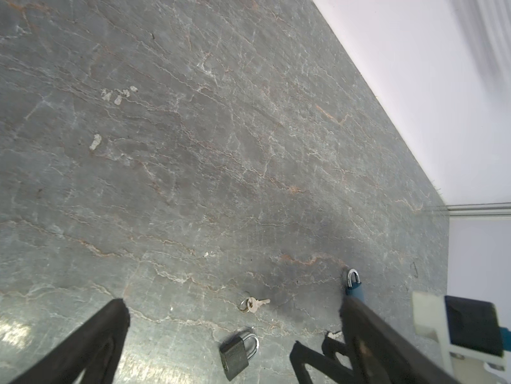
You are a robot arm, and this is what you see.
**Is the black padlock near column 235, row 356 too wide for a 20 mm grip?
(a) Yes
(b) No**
a

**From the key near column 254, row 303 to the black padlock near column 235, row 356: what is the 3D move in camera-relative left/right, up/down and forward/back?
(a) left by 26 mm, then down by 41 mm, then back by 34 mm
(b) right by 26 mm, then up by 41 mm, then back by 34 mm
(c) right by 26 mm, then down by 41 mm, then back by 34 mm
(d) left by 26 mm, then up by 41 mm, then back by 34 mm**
a

